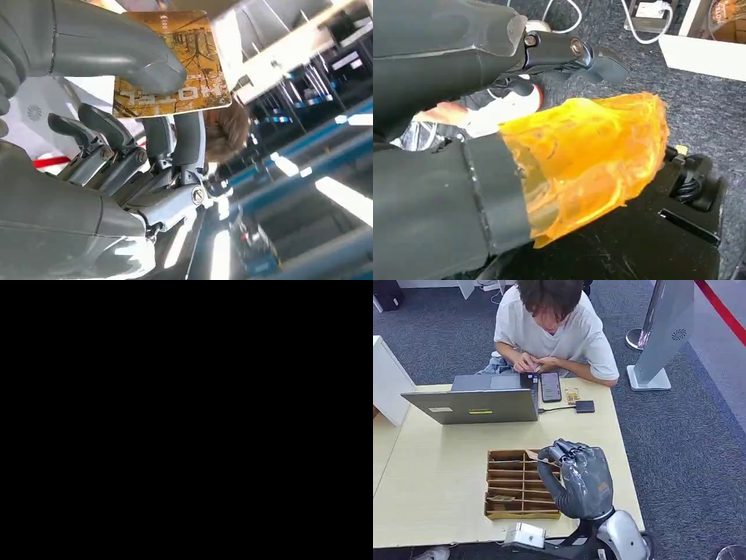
Order the surface at (40, 112) and the surface at (260, 18) by distance to the camera: which is closest? Answer in a sentence.
Answer:
The surface at (40, 112) sits closer.
Distance from camera to the surface at (283, 67) minus distance to the surface at (29, 100): what is it? Tell me briefly.
Answer:
About 1.37 m.
What's the camera's distance to the surface at (50, 136)? Answer in a sentence.
Answer:
That's 1.40 m.
Need depth of the surface at (43, 132) from the camera. Answer in a sentence.
Answer:
It's 1.40 m away.
